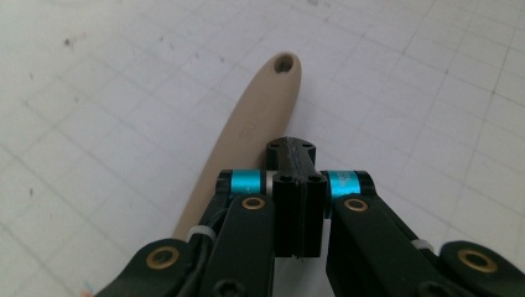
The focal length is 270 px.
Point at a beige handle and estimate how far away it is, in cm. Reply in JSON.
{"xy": [255, 125], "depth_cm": 9.7}
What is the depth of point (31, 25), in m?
0.16
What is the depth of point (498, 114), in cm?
13.1
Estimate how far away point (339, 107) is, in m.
0.13
